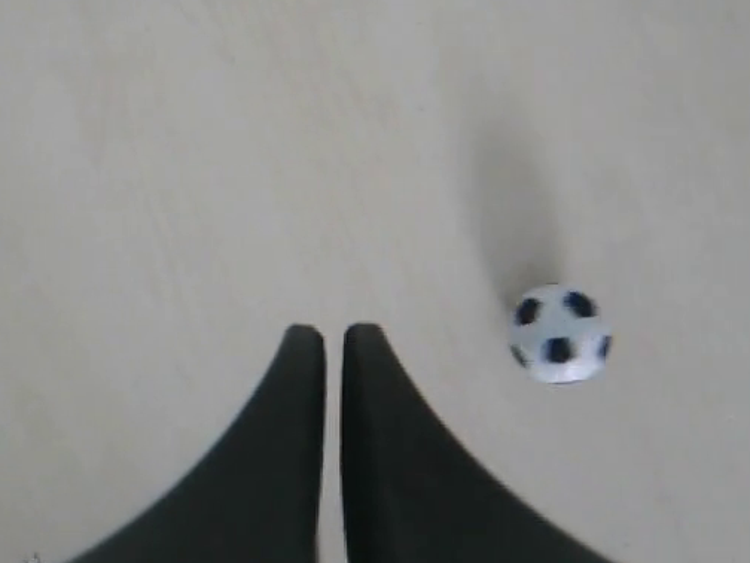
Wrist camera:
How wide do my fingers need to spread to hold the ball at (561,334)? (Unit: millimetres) 37 millimetres
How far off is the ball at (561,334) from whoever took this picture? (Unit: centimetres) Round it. 27 centimetres
